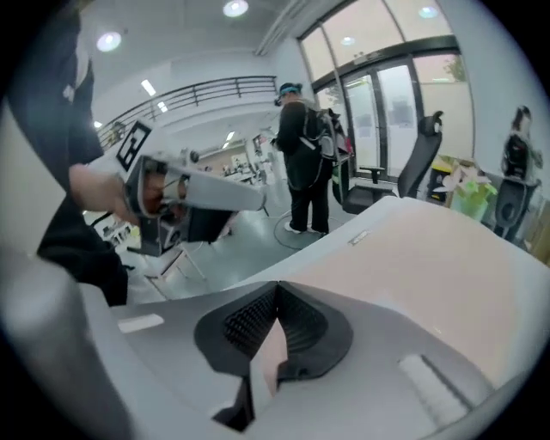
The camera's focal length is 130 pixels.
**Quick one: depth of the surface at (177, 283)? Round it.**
Looks like 126 cm.

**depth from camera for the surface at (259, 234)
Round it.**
Depth: 173 cm.

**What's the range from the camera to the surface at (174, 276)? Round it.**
Approximately 137 cm.

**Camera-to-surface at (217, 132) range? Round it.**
About 365 cm from the camera.

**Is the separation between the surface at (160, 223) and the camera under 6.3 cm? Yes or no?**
No

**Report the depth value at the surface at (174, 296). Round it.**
I'd estimate 109 cm.

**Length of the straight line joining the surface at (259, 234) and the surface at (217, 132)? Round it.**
That's roughly 401 cm.

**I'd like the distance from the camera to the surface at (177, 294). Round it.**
Estimated at 111 cm.

